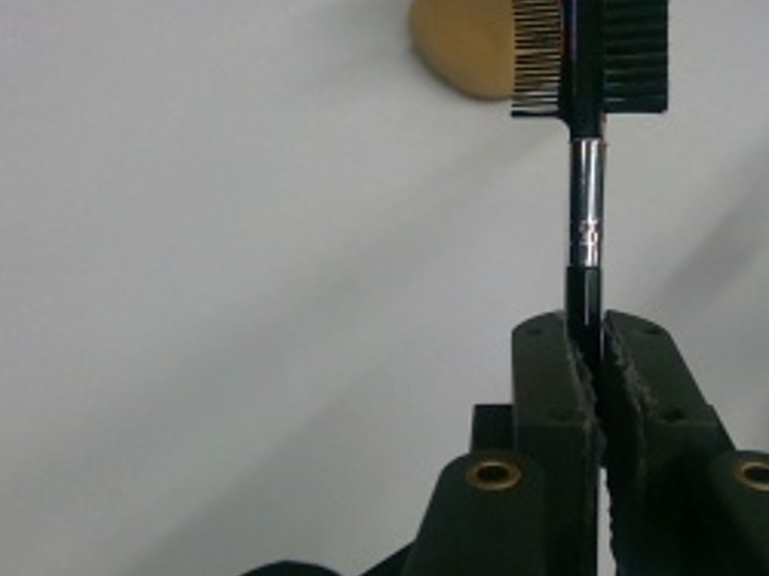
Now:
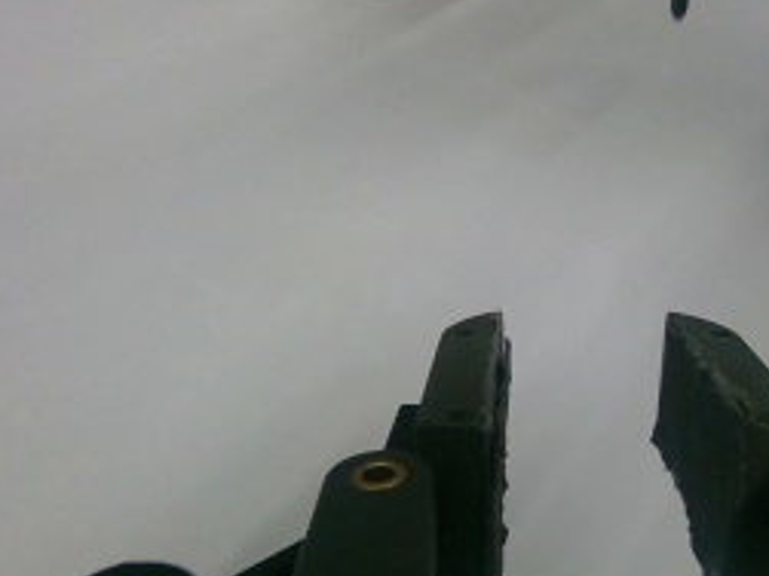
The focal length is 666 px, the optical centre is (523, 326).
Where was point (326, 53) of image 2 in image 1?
[434, 187]
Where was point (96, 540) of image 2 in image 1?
out of view
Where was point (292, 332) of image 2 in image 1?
hidden
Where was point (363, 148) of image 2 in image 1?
[481, 319]
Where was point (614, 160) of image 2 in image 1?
[726, 348]
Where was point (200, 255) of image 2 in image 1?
[326, 457]
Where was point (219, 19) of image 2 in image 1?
[318, 132]
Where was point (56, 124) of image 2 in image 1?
[155, 266]
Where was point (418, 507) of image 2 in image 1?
on the gripper
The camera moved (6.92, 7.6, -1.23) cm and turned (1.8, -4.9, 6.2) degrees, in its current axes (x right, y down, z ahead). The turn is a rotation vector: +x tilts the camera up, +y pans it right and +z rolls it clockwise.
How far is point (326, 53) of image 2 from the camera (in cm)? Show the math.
Same point in image 1: (434, 187)
Lens distortion: small
With the camera's turn undone = (434, 187) rotated by (-1.8, 4.9, -6.2) degrees = (479, 217)
Parallax in y = 217 - 53 = 164 px
Pixels from centre = 217 - 326 = -109 px
Depth = (focal length * move down - pixels from centre * move ahead) / parallax = (666 * 7.6 - (-109) * (-1.23)) / 164 = (5061.6 - 134.07) / 164 = 4927.53 / 164 = 30.0 cm
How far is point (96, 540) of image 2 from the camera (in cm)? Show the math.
Same point in image 1: out of view, so can't triangulate
Depth: about 16.3 cm
